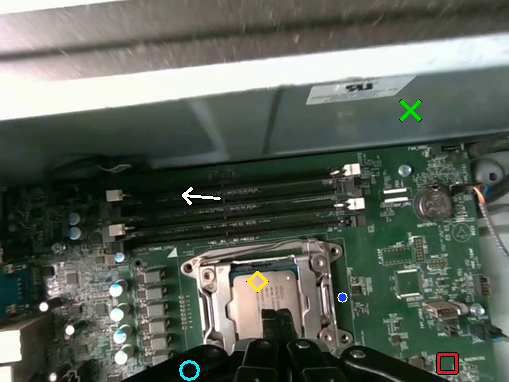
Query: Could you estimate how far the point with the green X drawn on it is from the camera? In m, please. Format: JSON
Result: {"value_m": 0.129}
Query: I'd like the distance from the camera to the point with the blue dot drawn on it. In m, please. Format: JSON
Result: {"value_m": 0.201}
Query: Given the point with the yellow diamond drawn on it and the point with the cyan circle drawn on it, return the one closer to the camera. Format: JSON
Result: {"value": "point with the cyan circle drawn on it"}
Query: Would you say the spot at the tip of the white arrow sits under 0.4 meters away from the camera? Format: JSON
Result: {"value": true}
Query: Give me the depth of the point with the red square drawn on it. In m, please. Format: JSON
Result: {"value_m": 0.200}
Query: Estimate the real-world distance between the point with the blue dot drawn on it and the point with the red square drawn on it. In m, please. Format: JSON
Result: {"value_m": 0.079}
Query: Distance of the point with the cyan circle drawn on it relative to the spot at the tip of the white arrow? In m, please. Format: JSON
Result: {"value_m": 0.122}
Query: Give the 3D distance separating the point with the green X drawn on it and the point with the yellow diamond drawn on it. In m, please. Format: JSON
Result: {"value_m": 0.125}
